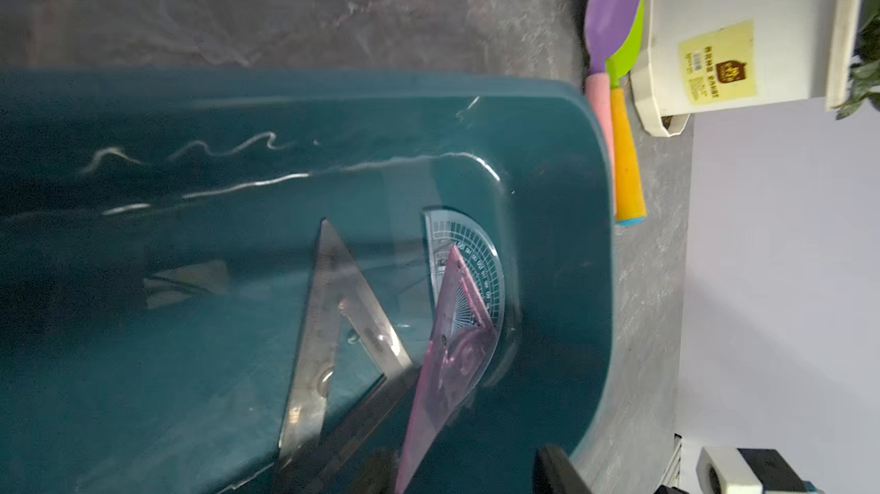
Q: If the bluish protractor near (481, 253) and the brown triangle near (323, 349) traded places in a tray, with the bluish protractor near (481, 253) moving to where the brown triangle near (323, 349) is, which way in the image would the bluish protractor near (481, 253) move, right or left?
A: Left
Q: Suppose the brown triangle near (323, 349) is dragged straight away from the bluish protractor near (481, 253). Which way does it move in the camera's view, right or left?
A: Left
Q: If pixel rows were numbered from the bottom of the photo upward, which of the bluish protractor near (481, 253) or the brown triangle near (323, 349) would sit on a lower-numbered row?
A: The brown triangle
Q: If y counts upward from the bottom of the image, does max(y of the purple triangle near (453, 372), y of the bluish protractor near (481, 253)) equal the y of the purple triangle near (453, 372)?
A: No
